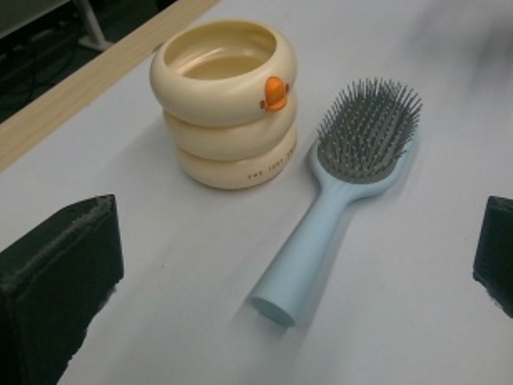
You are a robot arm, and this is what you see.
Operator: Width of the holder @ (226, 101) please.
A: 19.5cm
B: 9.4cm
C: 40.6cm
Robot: B
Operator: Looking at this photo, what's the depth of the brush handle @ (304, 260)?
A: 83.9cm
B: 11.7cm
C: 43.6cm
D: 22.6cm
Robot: D
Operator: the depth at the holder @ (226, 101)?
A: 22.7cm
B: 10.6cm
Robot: A
